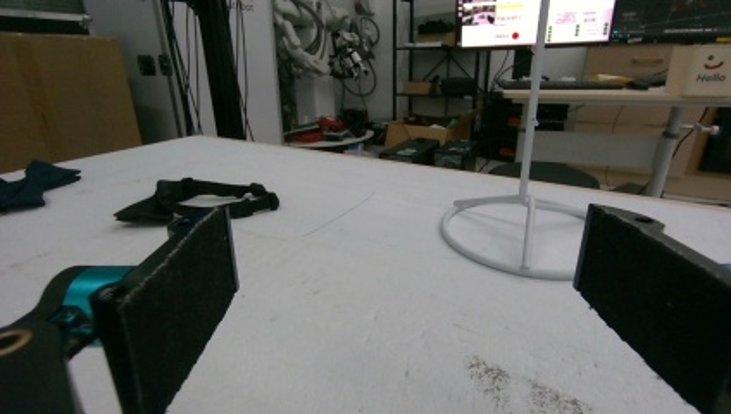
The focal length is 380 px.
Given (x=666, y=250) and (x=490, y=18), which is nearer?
(x=666, y=250)

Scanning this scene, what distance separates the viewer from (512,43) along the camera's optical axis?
5.197 feet

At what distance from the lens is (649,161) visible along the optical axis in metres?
1.66

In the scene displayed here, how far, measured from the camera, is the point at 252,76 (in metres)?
2.36

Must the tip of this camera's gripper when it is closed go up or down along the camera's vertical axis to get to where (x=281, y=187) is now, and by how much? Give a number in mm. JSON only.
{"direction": "up", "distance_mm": 28}

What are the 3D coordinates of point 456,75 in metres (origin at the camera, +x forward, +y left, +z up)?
(3.218, -0.773, 1.126)

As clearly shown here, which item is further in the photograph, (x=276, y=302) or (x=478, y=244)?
(x=478, y=244)

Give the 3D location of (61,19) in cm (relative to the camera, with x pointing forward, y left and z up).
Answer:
(175.7, 143.8, 87.8)

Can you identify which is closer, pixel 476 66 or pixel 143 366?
pixel 143 366

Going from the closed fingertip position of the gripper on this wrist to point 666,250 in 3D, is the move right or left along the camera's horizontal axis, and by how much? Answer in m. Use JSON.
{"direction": "right", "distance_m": 0.048}

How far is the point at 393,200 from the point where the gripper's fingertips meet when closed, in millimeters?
258

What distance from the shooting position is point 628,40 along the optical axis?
1500 millimetres

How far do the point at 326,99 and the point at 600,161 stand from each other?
222.5 cm

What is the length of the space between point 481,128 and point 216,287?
3006 mm

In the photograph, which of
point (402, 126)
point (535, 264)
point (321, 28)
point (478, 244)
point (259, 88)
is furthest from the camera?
point (321, 28)

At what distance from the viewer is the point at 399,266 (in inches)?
10.13

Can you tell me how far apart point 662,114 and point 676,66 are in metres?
0.88

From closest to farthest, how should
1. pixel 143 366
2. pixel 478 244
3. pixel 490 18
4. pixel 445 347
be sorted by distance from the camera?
pixel 143 366
pixel 445 347
pixel 478 244
pixel 490 18

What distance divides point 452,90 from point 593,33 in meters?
1.52

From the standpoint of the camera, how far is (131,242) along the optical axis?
0.30 m

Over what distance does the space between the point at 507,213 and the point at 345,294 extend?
0.18 metres

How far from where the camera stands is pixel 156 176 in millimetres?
466

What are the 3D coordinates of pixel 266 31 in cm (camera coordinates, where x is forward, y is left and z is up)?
(237.8, 63.5, 110.9)

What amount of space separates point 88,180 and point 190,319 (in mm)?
496

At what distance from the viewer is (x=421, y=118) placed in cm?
296.0

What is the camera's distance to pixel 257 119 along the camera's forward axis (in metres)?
2.47

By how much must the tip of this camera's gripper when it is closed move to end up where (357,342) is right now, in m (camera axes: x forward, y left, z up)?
(0.077, 0.013, -0.062)
